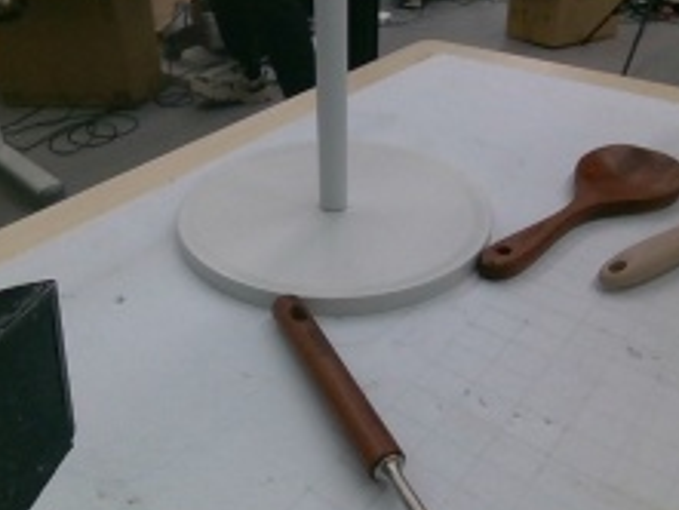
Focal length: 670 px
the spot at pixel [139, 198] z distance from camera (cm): 48.3
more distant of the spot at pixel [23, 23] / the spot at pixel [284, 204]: spot at pixel [23, 23]
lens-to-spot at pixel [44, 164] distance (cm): 196.0
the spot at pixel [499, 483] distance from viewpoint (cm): 27.9
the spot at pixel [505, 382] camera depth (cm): 32.8
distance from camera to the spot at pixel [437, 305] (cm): 37.9
